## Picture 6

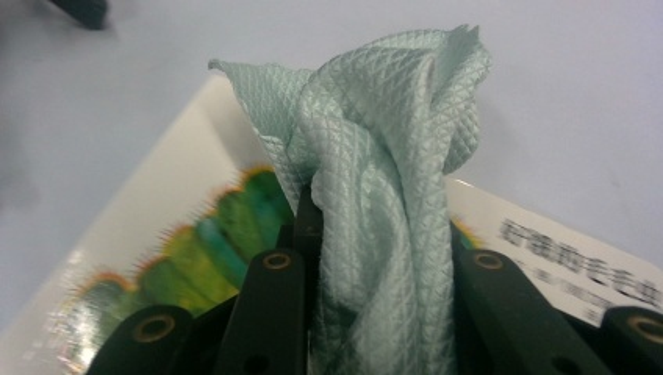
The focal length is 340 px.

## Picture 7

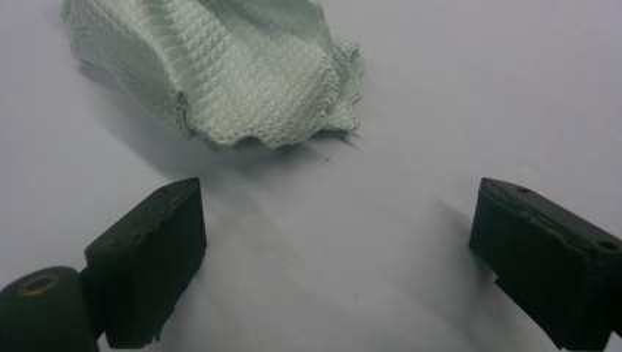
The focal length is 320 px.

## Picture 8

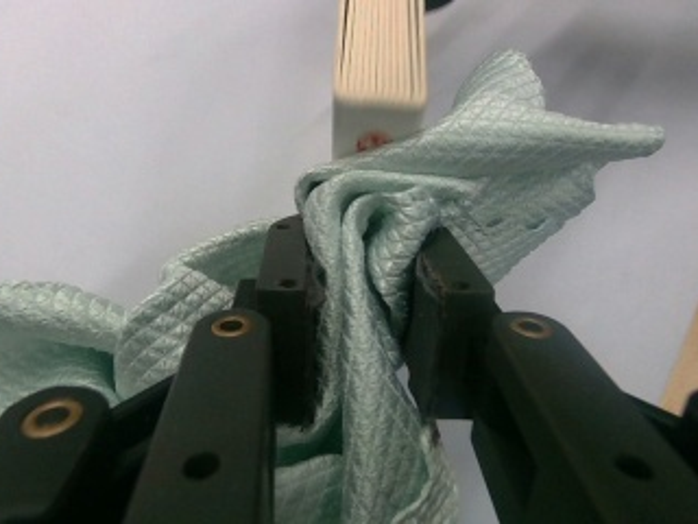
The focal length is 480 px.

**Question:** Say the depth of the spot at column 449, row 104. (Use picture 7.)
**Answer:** Roughly 12.6 cm from the viewpoint.

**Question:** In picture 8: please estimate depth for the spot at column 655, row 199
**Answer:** 23.5 cm or so.

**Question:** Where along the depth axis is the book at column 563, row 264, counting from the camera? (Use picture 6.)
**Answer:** Estimated at 11.1 cm.

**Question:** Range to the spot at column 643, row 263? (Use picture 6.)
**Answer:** It's 11.2 cm away.

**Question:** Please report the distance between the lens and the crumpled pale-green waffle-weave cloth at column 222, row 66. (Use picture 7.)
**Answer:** Estimated at 10.1 cm.

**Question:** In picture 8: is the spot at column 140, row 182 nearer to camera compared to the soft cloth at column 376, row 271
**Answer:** No.

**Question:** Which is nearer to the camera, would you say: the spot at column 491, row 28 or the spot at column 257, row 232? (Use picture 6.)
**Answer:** Looks like the spot at column 257, row 232.

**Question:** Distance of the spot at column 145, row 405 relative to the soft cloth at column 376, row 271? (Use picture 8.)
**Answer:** 5.3 cm

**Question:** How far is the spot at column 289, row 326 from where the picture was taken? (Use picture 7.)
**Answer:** Roughly 8.9 cm.

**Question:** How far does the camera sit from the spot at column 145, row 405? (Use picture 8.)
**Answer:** Maybe 7.0 cm.

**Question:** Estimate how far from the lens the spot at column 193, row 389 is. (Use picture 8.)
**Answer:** About 6.3 cm.

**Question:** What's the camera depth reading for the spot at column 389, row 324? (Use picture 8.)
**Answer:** It's roughly 10.1 cm from the lens.

